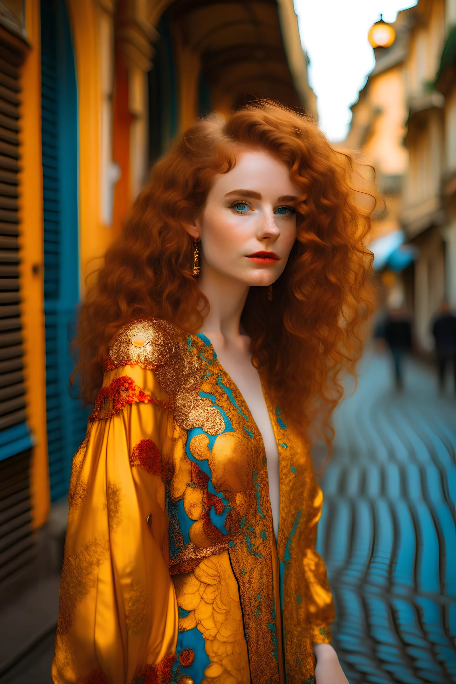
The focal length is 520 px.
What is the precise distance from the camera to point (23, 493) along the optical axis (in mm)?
2607

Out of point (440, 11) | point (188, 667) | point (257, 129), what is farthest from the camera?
point (440, 11)

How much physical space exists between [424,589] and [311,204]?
8.13 feet

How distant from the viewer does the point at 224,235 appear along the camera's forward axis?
1441mm

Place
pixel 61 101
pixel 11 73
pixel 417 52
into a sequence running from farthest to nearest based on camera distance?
pixel 417 52
pixel 61 101
pixel 11 73

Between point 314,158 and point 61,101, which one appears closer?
point 314,158

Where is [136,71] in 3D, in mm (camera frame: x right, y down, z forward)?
(-683, -2027, 3938)

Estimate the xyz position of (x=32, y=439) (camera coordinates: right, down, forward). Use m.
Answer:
(-0.98, 0.49, 2.63)

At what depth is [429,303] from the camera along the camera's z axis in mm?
17703

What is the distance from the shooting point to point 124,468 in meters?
1.09

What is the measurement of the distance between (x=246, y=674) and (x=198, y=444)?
58 cm

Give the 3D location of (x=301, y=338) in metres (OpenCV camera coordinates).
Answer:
(0.26, -0.01, 1.82)

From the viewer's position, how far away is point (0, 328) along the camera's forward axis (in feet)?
7.67

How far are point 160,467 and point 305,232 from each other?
848mm

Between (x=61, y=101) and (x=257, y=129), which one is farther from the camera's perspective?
(x=61, y=101)

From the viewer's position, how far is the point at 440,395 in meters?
9.36

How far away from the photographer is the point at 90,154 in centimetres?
331

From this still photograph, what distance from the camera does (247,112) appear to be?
1.46 meters

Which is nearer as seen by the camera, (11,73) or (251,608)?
(251,608)

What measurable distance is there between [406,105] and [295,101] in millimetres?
12385

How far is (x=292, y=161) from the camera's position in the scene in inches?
58.2

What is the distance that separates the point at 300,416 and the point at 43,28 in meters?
2.76

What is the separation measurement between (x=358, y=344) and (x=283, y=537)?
81 centimetres
